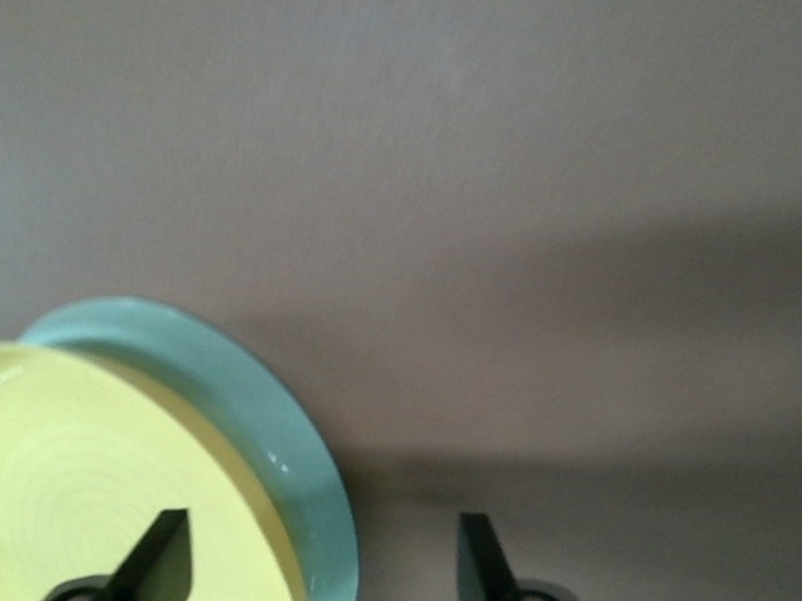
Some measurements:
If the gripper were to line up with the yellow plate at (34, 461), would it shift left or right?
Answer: left
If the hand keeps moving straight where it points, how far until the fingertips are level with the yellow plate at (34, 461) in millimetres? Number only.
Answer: 94
